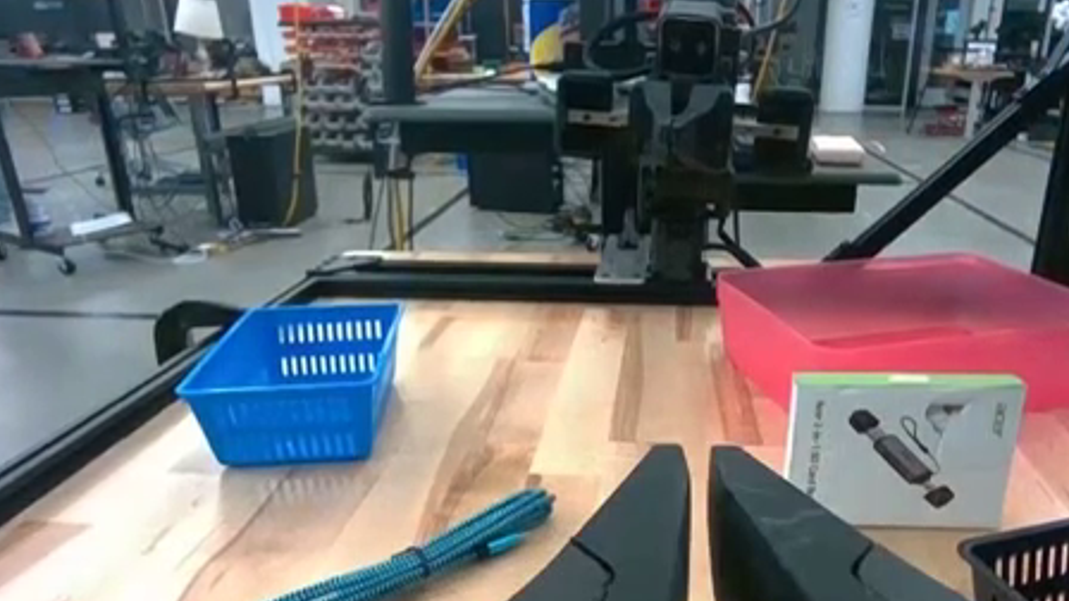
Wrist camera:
the depth at the blue basket located at 282,392? Use m. Reply in plain English.

Around 0.525 meters.

the depth at the box located at 903,435? Use m. Reply in plain English.

Around 0.440 meters.

the depth at the pink bin located at 924,313? Use m. Reply in plain English.

Around 0.755 meters.

